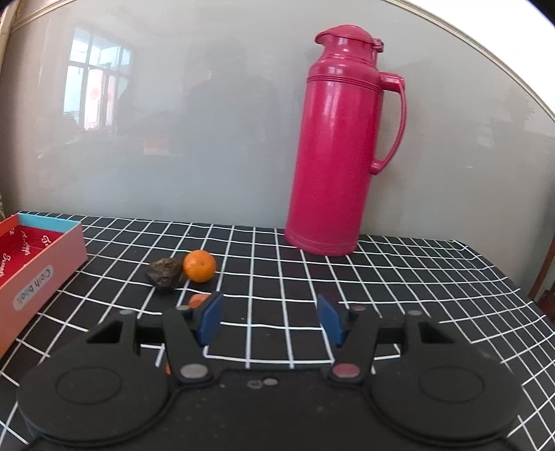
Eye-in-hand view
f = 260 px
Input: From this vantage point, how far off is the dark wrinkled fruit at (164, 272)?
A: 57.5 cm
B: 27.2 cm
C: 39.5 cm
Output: B: 27.2 cm
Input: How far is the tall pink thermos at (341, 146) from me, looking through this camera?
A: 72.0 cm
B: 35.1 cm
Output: B: 35.1 cm
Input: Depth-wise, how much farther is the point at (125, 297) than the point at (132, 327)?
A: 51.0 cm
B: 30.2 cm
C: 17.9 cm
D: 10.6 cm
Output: C: 17.9 cm
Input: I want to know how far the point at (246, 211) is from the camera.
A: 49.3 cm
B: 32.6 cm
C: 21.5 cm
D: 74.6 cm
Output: A: 49.3 cm
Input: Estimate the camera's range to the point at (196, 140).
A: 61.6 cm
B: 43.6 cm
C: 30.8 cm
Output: B: 43.6 cm
